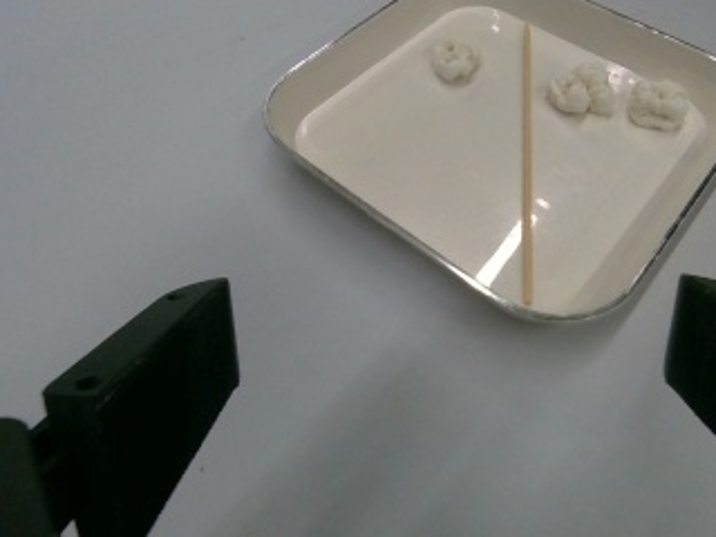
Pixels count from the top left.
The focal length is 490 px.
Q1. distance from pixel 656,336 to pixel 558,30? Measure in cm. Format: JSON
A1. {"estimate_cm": 15.4}

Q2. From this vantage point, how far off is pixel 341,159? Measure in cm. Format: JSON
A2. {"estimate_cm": 19.4}

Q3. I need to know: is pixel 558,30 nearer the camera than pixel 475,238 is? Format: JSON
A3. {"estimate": false}

